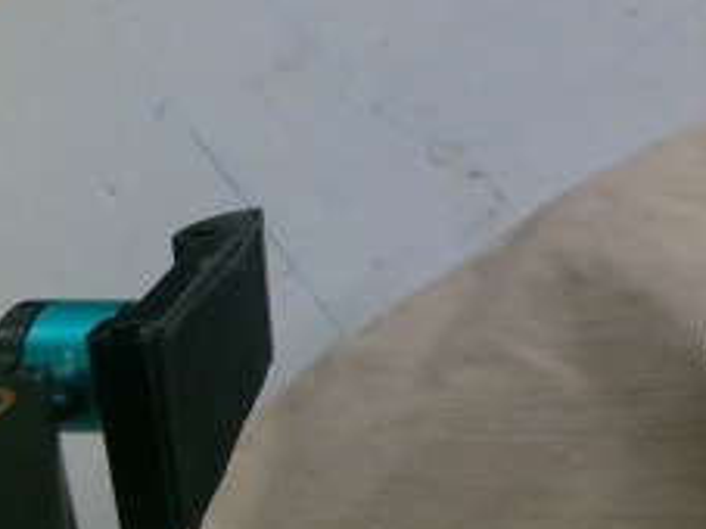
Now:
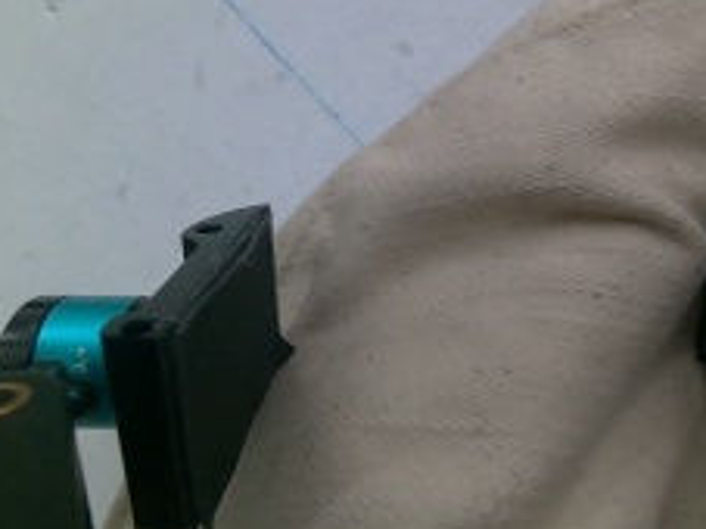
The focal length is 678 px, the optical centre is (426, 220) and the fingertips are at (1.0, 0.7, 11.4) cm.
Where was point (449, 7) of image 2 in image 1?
[412, 239]
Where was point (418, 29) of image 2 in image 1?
[389, 252]
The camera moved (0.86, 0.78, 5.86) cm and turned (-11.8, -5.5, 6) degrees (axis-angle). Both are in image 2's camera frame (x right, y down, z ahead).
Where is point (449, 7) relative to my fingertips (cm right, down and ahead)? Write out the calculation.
Same point in image 1: (412, 239)
Lens distortion: small
Without the rotation = (412, 239) rotated by (11.8, 5.5, -6) degrees = (472, 96)
Shift in y = 96 - 7 = 89 px
Pixels from centre = 96 - 220 = -124 px
Depth = (focal length × move down - pixels from centre × move ahead) / shift = (678 × 0.78 - (-124) × 5.86) / 89 = (528.84 - (-726.64)) / 89 = 1255.48 / 89 = 14.1 cm
Right of the camera = (x - centre x) × depth / focal length = (449 - 426) × 14.1 / 678 = 0.5 cm
Down from the camera = (y - centre y) × depth / focal length = (7 - 220) × 14.1 / 678 = -4.4 cm
Offset = (right, down, depth) - fingertips = (0.5, -4.4, 14.1) - (1.0, 0.7, 11.4) = (-0.5, -5.1, 2.7) cm
Is that point where the fingertips would close? no
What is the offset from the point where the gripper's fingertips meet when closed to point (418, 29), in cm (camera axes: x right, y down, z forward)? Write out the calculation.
Same point in image 1: (389, 252)
Lens distortion: small
Without the rotation = (389, 252) rotated by (11.8, 5.5, -6) degrees = (450, 112)
Shift in y = 112 - 29 = 83 px
Pixels from centre = 112 - 220 = -108 px
Depth = (focal length × move down - pixels from centre × move ahead) / shift = (678 × 0.78 - (-108) × 5.86) / 83 = (528.84 - (-632.88)) / 83 = 1161.72 / 83 = 14.0 cm
Right of the camera = (x - centre x) × depth / focal length = (418 - 426) × 14.0 / 678 = -0.2 cm
Down from the camera = (y - centre y) × depth / focal length = (29 - 220) × 14.0 / 678 = -3.9 cm
Offset = (right, down, depth) - fingertips = (-0.2, -3.9, 14.0) - (1.0, 0.7, 11.4) = (-1.2, -4.6, 2.6) cm
Is that point where the fingertips would close? no
